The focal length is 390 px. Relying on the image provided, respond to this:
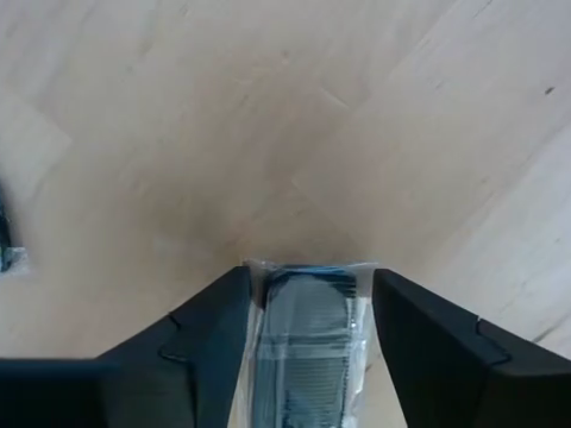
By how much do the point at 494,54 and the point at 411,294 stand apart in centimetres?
6.6

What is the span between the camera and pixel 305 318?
102mm

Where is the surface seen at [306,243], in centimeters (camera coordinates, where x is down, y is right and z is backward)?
(0.8, 0.6, -10.8)

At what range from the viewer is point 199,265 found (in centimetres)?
10.5

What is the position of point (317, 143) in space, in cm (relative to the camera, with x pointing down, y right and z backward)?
(-1.8, 0.8, -10.1)

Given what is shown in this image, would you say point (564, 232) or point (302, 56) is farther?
point (564, 232)

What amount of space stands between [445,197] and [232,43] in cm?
7.1

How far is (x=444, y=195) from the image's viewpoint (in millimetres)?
110

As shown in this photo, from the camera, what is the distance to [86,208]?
97 millimetres

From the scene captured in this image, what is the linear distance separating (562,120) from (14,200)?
0.147 metres

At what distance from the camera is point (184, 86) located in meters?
0.092

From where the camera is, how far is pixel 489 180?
4.35 inches

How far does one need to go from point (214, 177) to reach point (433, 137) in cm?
5.9

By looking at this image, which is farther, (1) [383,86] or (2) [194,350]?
(1) [383,86]

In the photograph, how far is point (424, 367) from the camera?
0.250ft

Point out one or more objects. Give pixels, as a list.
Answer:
- clear packet (306, 333)

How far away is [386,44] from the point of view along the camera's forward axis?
0.097 m

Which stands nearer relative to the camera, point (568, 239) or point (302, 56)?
point (302, 56)
